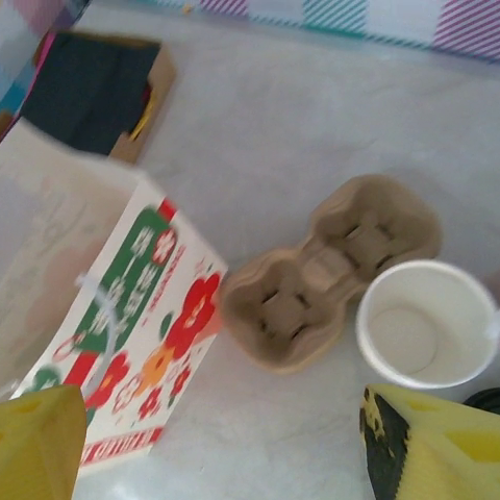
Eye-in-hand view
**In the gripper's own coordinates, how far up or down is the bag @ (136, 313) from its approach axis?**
It's 93 mm down.

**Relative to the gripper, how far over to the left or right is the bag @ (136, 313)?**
Maybe 57 mm to the left.

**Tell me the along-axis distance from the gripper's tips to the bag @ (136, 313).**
Around 170 mm to go.

